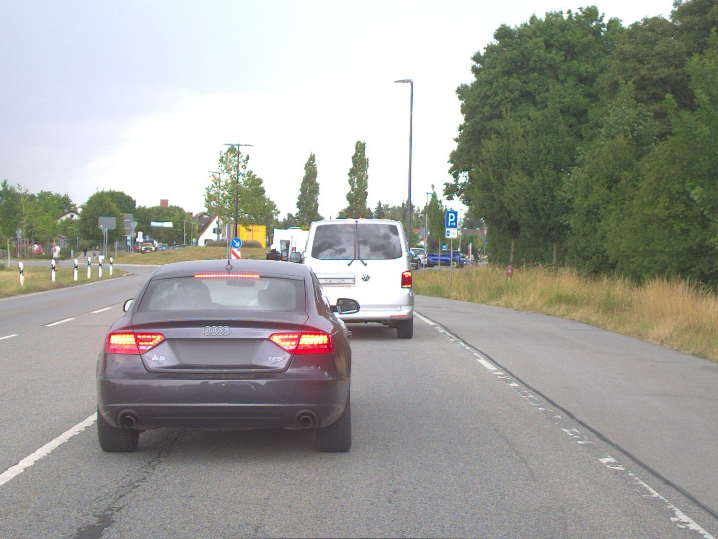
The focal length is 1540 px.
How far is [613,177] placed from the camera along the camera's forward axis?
50.8m

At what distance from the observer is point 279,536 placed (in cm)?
807

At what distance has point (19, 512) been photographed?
8.84 metres

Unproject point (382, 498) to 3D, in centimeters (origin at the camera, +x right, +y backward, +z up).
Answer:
(14, -937, -139)

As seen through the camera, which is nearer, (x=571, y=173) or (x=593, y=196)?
(x=593, y=196)

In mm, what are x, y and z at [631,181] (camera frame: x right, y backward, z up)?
(9077, -51225, 2894)

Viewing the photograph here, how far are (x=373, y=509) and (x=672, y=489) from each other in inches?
82.8

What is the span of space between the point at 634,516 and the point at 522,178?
56.8 metres

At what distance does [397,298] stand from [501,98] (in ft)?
185

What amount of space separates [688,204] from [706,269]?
190 cm

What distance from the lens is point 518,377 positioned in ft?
59.3

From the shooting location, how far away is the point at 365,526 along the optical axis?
27.6 ft

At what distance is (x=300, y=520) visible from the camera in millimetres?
8497

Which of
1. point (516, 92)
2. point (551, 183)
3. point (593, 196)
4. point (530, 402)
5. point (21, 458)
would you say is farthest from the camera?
point (516, 92)

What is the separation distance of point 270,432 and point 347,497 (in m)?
1.03

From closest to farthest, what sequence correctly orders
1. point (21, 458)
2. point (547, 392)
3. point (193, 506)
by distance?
point (193, 506) → point (21, 458) → point (547, 392)

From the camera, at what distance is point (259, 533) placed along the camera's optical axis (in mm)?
8222

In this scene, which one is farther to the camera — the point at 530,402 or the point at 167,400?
the point at 530,402

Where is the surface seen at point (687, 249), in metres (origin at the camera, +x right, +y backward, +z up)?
(8.29, -38.89, 0.50)

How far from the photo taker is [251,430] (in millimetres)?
10200

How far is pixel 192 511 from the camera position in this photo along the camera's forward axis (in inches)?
351

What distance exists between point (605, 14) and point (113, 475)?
71.5 meters

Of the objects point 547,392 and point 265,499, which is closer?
point 265,499
